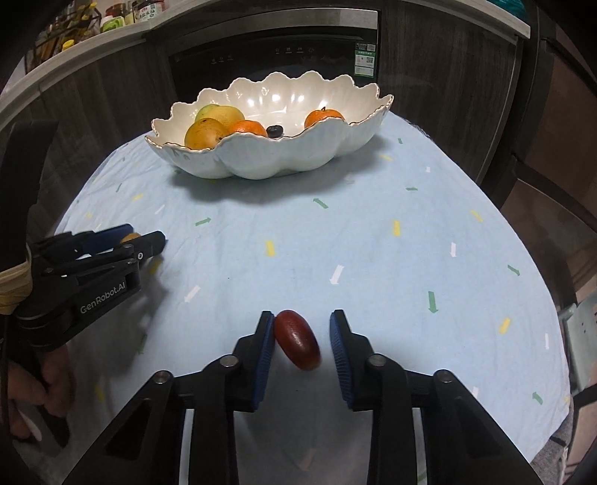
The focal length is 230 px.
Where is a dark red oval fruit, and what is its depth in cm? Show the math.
Pixel: (293, 334)
Edge pixels: (282, 349), (312, 331)
Size in pixels = √((312 - 282)² + (349 - 331)²) = 35 px
Physical size ≈ 1.7 cm
Depth = focal length · physical size / size in pixels = 230 · 1.7 / 35 = 11.2 cm
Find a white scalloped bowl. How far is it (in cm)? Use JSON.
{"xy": [278, 100], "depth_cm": 30.6}
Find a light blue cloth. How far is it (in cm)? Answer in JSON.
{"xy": [303, 437], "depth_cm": 8.9}
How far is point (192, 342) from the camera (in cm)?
12.2
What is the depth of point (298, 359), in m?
0.106
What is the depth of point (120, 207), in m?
0.209
